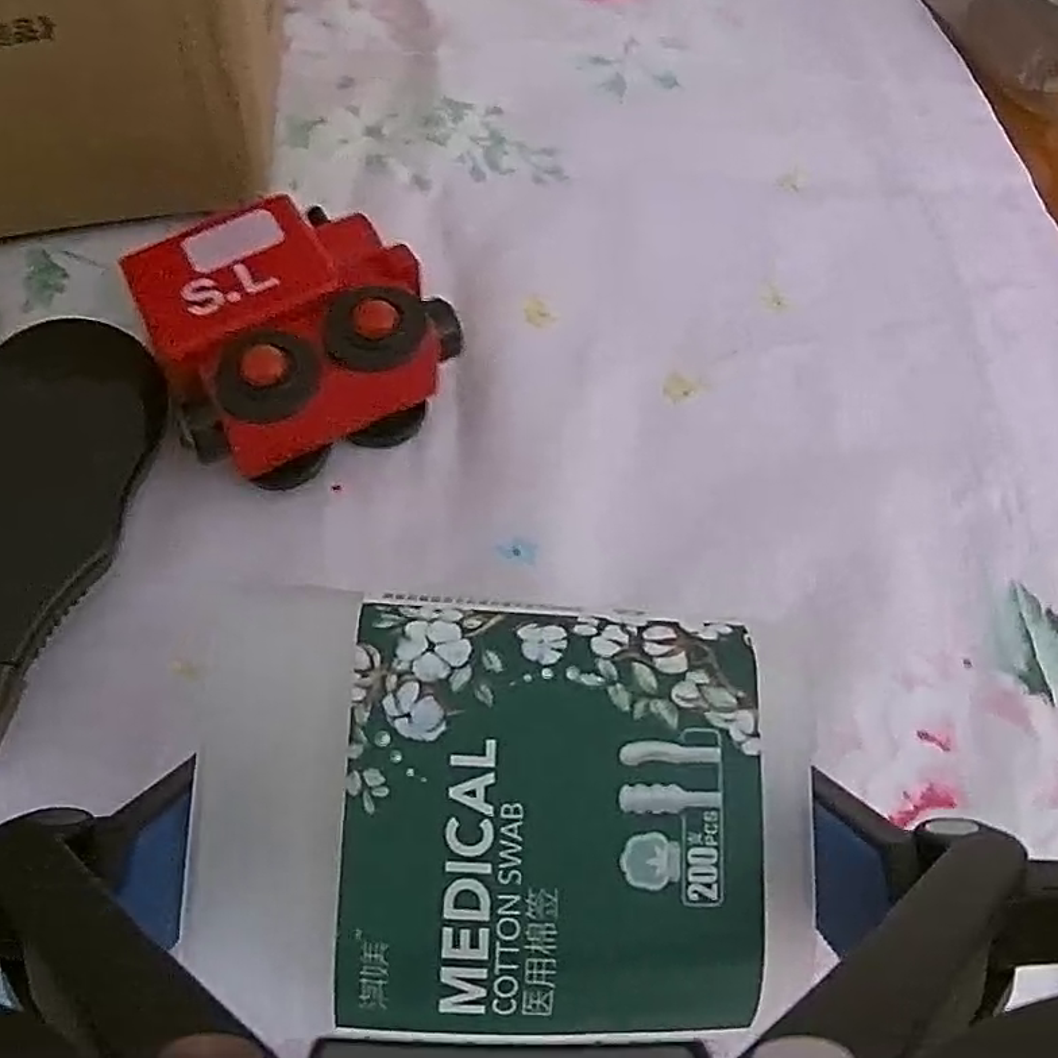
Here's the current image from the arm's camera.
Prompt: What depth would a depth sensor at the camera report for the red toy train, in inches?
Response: 6.8 inches

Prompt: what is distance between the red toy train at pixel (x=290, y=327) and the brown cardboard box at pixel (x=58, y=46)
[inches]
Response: 2.8 inches

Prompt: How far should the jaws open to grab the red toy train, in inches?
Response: 1.8 inches

